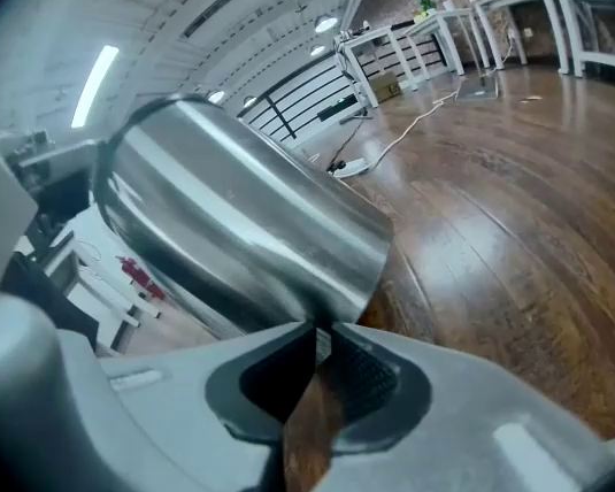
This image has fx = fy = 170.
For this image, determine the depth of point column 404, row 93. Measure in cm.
Its depth is about 135.7cm.
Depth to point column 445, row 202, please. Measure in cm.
Estimated at 27.6cm.
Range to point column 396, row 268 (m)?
Estimated at 0.263m.
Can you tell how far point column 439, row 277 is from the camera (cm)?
Maybe 20.7cm.
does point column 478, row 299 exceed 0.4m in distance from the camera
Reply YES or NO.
NO.
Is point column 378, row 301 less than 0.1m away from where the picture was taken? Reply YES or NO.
NO.
